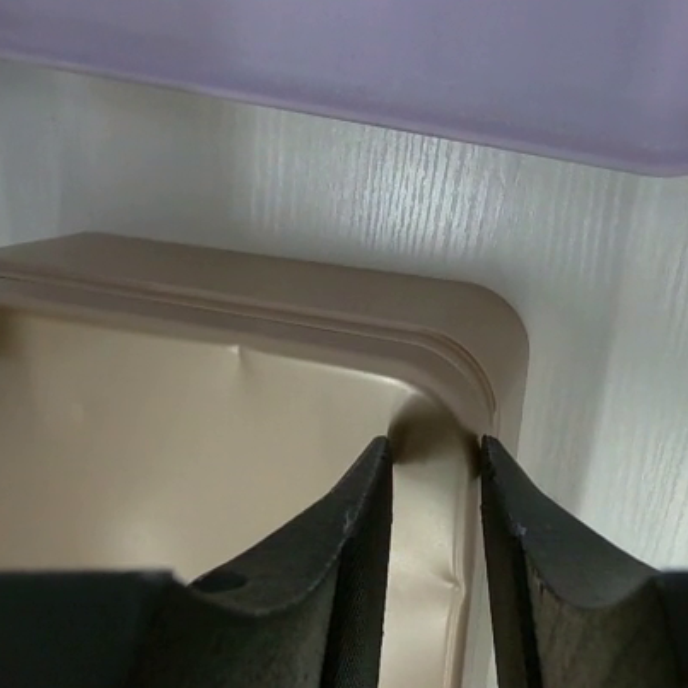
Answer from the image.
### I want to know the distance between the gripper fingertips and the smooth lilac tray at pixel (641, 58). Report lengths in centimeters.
11.8 cm

